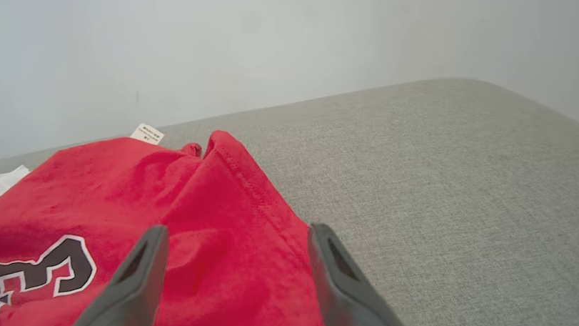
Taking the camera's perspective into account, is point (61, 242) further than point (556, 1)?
No

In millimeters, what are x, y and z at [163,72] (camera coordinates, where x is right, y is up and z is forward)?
(-211, 150, 595)

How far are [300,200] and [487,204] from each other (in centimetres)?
12.2

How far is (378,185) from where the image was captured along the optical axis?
0.866ft

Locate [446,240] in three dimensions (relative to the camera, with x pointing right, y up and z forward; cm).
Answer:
(9.3, -4.6, 21.2)

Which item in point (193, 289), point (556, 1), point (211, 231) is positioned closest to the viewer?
point (193, 289)

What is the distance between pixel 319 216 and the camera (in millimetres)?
237

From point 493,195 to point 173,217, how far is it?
0.692ft

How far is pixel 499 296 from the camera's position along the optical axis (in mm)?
177

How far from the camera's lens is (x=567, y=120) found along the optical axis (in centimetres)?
35.7

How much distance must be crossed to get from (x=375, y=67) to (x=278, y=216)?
49.6 centimetres

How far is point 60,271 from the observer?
199 millimetres

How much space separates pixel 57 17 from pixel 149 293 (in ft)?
2.01

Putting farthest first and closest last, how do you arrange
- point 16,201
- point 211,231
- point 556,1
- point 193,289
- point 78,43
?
point 556,1 > point 78,43 > point 16,201 > point 211,231 > point 193,289

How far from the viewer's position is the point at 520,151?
0.973 feet

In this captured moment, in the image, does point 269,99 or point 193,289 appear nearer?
point 193,289

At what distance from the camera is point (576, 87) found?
2.349ft

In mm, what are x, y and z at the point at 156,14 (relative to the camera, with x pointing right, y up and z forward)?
(-205, 227, 562)

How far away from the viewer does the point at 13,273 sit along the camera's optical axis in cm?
19.7

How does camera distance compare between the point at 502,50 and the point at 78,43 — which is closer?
the point at 78,43

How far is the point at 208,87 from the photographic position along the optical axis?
616 mm

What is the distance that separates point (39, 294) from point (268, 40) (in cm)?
51.2

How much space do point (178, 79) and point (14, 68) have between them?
0.878ft
